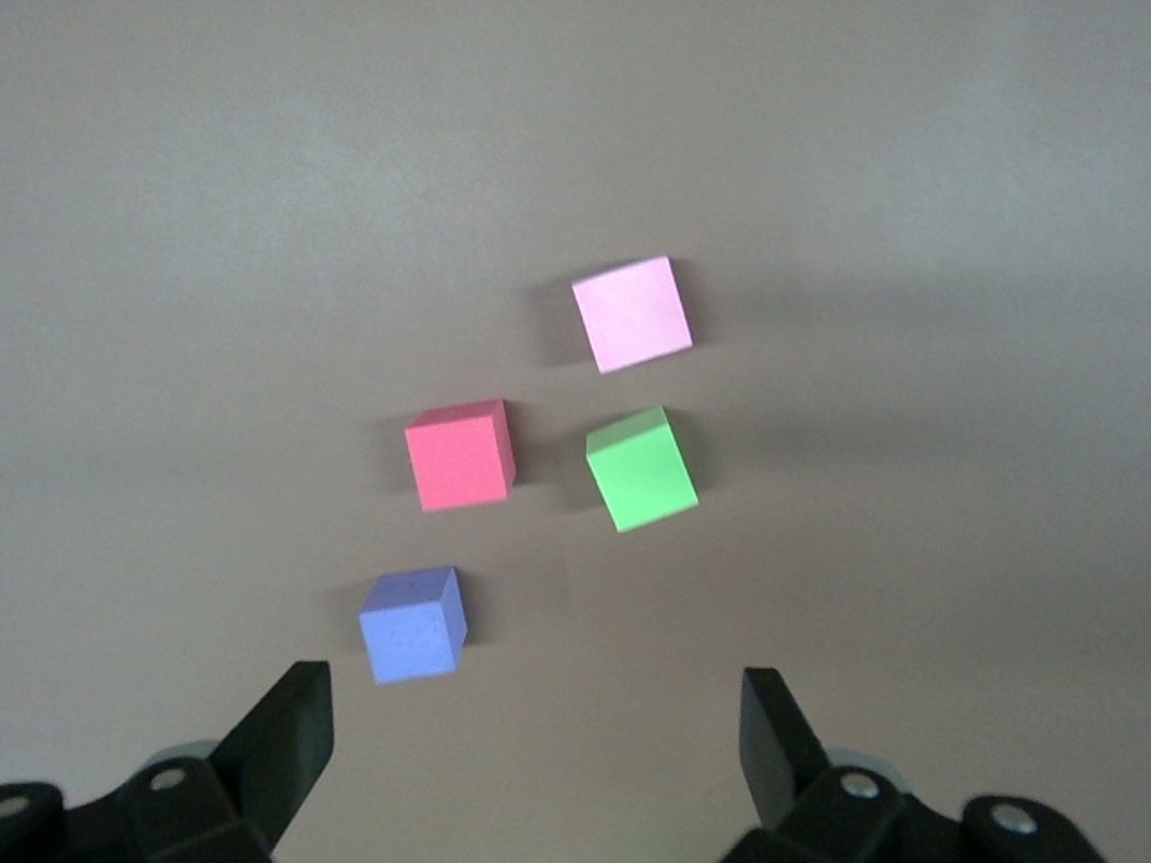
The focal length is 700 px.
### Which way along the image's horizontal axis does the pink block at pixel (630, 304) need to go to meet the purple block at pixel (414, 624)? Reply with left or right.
left

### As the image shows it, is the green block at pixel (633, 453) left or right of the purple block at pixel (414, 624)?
right

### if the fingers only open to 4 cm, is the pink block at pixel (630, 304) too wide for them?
yep

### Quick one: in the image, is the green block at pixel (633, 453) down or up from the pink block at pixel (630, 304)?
down

